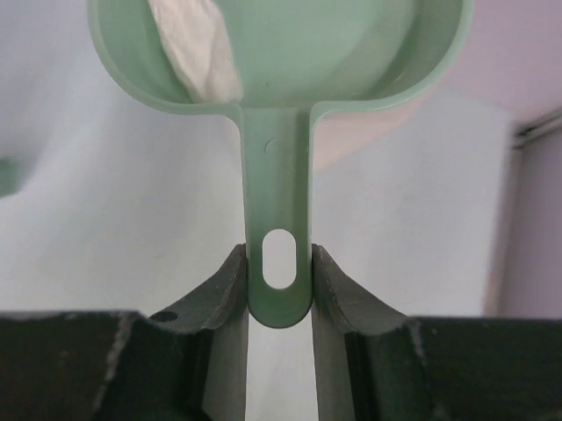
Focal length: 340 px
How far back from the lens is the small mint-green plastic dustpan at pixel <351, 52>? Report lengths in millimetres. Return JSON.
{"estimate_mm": 146}
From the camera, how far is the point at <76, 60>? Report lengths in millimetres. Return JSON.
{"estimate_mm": 523}
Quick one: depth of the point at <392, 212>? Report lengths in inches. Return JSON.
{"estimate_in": 22.5}
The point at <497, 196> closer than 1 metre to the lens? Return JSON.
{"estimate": true}
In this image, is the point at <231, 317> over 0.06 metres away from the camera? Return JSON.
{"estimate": true}
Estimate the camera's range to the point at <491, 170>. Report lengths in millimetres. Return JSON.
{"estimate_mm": 620}
